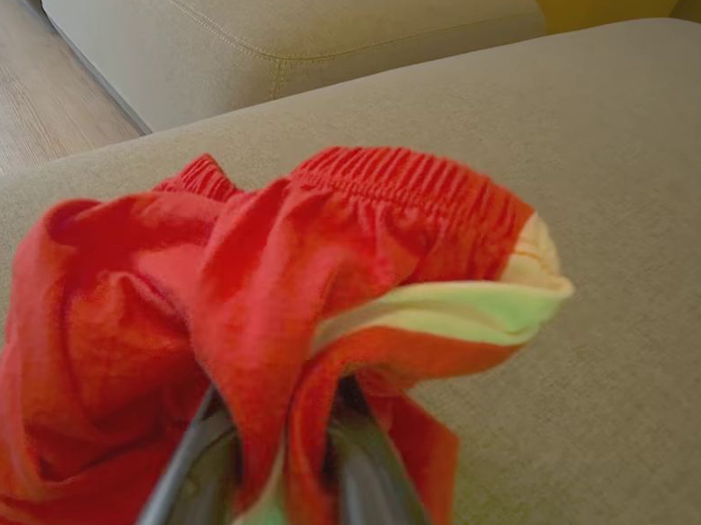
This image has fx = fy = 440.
Range to the point at (200, 1)? Roughly 22.2in.
Guess how far the point at (630, 295) is from the lens. Roughly 9.8in.
which of the point at (7, 26) and the point at (686, 247) does the camera see from farther away The point at (7, 26).
Could you work out the distance between the point at (206, 75) and the point at (443, 48)? Roughly 12.0in.
How far does the camera sit from the point at (443, 48)? Roughly 23.4in.
